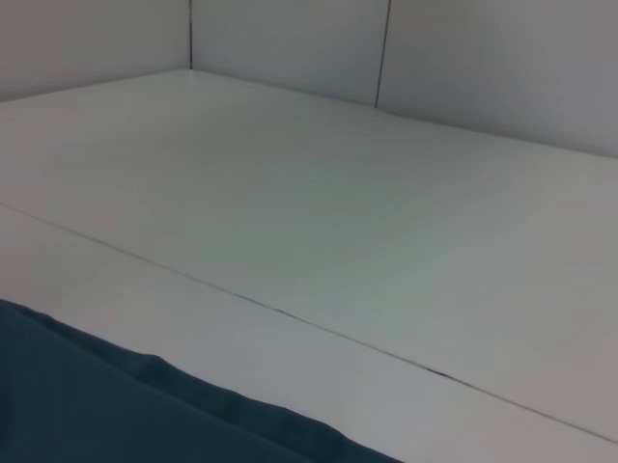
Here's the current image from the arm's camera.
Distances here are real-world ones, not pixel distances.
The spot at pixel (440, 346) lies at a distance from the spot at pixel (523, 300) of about 99 mm.
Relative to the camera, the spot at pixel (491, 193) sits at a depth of 638 mm.
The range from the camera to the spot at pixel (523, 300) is 436 mm.
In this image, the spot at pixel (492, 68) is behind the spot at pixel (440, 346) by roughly 454 mm.
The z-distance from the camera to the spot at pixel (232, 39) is 1041 mm.
